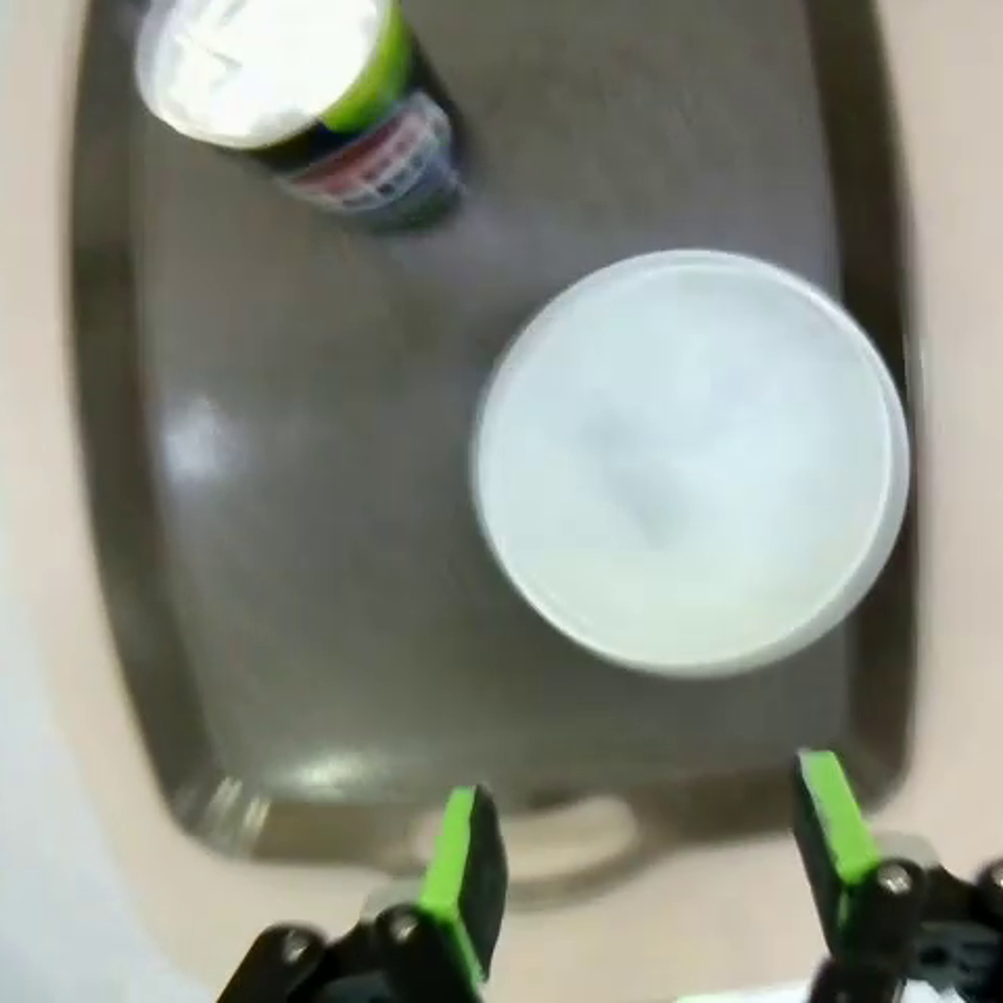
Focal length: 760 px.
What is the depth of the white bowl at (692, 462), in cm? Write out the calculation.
Physical size ~ 11.7 cm
Edges: (541, 616), (845, 312)
Apparent size = sqrt((845 - 541)**2 + (616 - 312)**2) = 430 px
Distance from the camera = focal length * physical size / apparent size = 760 * 11.7 / 430 = 20.7 cm
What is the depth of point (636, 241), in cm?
23.1
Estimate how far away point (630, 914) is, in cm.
29.3
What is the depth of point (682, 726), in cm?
26.8
